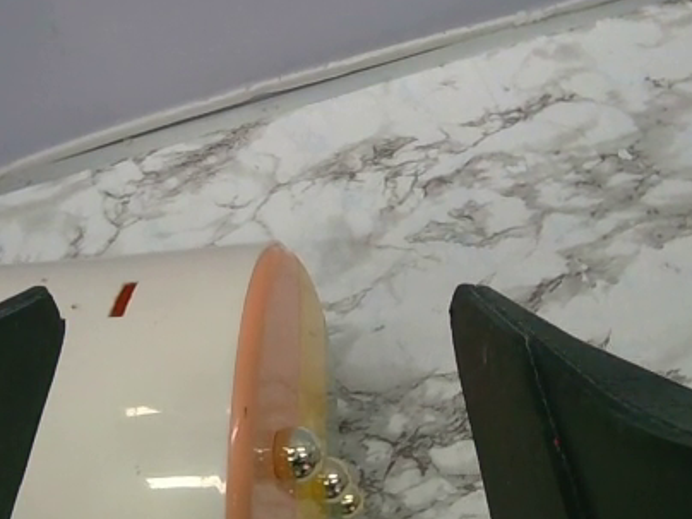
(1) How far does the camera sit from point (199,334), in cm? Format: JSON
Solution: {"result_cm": 26.4}
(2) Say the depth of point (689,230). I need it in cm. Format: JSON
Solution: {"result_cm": 53.1}
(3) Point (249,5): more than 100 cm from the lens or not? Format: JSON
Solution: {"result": false}
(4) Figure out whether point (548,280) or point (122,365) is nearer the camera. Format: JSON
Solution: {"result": "point (122,365)"}
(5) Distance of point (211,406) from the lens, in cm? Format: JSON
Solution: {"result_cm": 24.6}
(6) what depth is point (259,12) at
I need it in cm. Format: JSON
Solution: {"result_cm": 57.2}
